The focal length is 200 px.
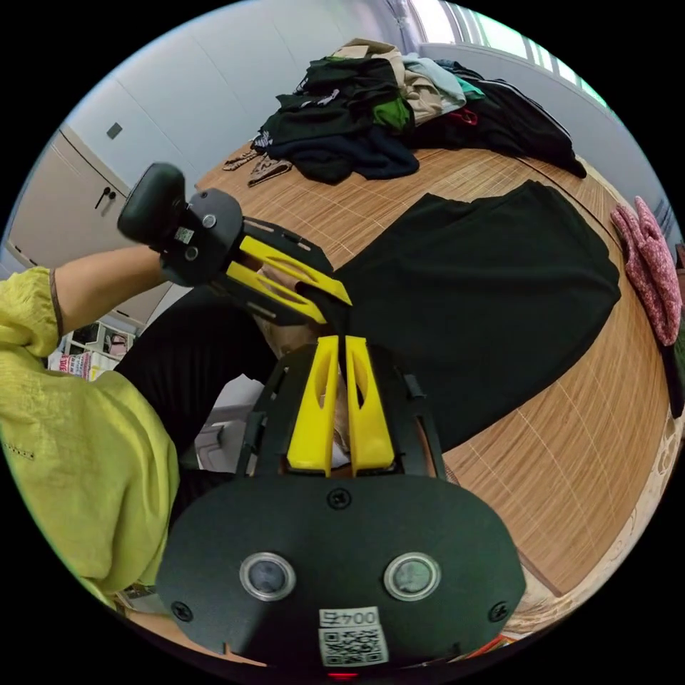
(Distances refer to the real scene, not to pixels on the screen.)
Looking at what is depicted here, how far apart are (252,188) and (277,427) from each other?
23.15 inches

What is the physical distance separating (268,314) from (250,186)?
51.9 centimetres

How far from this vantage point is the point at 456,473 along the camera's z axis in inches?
6.04

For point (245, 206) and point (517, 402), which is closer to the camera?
point (517, 402)

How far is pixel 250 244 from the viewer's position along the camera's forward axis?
13.0 cm

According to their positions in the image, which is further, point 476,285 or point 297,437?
point 476,285

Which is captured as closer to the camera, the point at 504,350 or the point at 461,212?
the point at 504,350

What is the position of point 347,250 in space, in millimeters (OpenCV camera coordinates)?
(4, -132, 252)

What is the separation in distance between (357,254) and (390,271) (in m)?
0.060

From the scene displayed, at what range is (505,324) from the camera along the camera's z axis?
0.556ft

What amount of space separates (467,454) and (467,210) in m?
0.311

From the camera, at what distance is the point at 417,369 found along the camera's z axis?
18.3cm

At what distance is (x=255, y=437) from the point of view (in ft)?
0.218

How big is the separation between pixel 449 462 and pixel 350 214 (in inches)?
13.92

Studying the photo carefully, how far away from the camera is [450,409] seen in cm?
16.2

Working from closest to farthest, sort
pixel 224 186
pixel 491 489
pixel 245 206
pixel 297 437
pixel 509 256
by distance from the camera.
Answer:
pixel 297 437 < pixel 491 489 < pixel 509 256 < pixel 245 206 < pixel 224 186

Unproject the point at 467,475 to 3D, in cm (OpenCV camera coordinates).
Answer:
(12.0, 12.3, 14.9)

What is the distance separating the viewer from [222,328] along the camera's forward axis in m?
0.312

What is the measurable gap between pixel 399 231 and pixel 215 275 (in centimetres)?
22.5

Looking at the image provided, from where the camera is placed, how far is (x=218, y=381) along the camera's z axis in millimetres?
335

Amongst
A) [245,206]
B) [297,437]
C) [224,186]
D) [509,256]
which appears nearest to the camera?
[297,437]

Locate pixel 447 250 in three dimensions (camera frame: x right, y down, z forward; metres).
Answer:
(0.127, -0.119, 0.208)

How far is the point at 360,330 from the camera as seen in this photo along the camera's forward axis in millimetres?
207
